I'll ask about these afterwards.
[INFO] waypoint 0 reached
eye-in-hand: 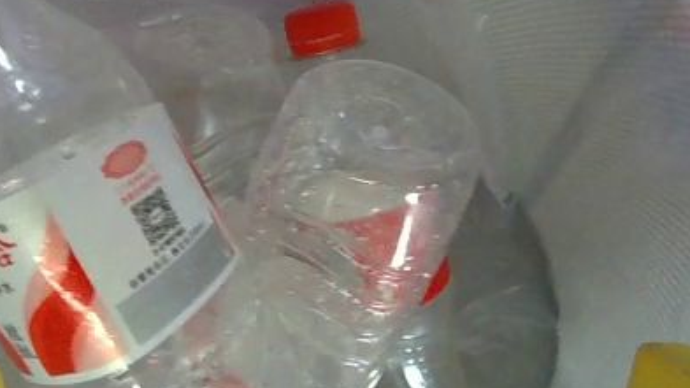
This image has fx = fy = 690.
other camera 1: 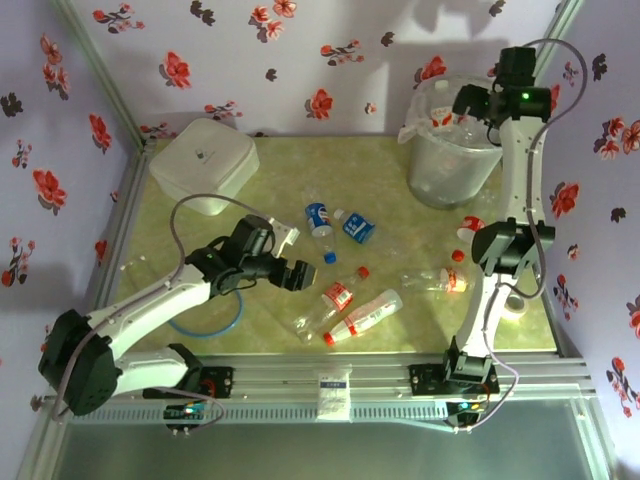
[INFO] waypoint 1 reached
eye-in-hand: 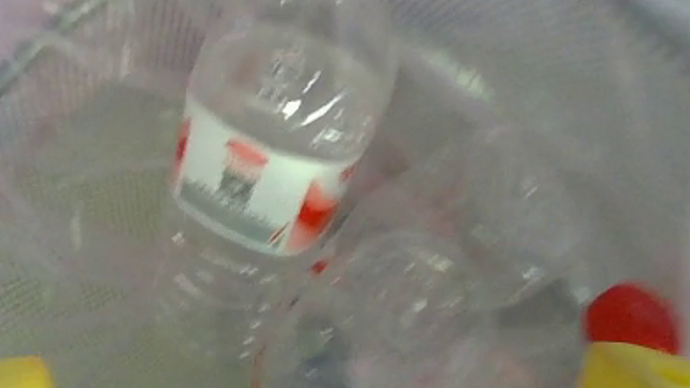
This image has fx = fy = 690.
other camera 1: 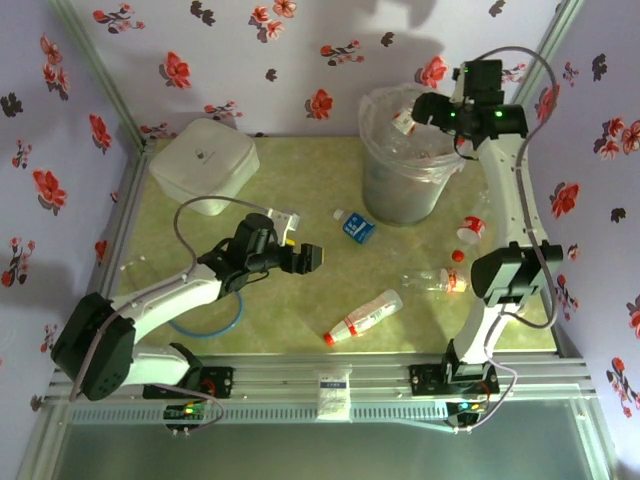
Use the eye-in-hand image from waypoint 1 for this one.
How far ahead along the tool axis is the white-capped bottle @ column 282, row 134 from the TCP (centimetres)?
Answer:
11.7cm
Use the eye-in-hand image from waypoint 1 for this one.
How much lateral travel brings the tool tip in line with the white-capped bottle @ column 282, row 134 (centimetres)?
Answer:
0.8cm to the left
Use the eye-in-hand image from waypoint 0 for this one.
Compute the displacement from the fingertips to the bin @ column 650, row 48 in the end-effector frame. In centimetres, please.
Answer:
10.5cm to the right, then 0.4cm up, then 13.0cm forward
